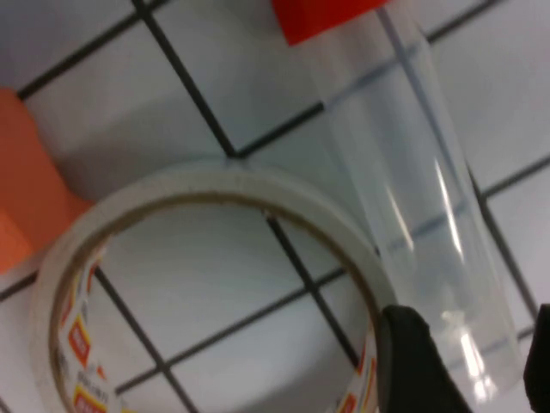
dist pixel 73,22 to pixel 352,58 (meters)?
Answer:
Looks like 0.070 metres.
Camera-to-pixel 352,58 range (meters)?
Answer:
0.131 metres, roughly.
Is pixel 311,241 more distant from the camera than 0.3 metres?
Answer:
Nope
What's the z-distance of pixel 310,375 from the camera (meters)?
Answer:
I'd say 0.150 metres.
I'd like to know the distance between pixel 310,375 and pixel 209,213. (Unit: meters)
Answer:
Roughly 0.055 metres.
